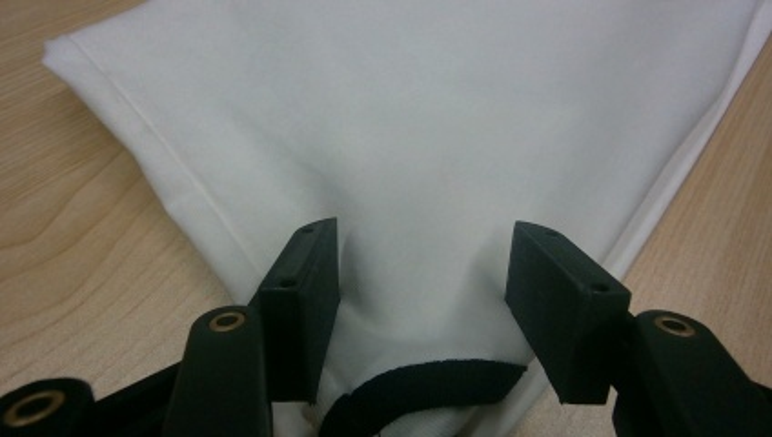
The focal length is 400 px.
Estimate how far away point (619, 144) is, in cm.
12.8
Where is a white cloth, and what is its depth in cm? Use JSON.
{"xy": [436, 121], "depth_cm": 13.0}
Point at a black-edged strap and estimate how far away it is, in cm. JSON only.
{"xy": [457, 383], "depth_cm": 8.3}
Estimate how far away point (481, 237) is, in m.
0.103
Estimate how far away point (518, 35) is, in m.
0.161
